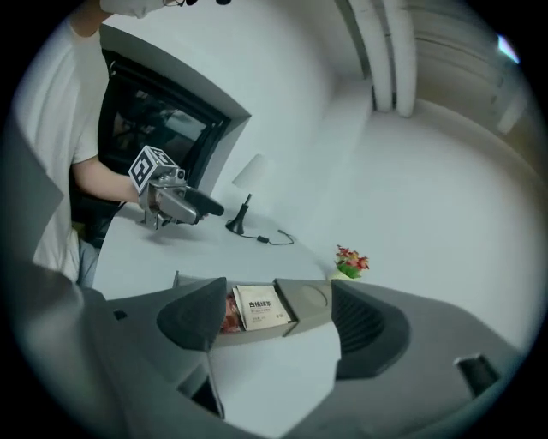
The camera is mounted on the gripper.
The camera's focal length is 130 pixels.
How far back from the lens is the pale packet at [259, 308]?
21.1 centimeters
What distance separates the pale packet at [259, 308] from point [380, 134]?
161.6 centimeters
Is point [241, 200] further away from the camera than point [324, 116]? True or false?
false
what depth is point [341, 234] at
102.5 centimeters
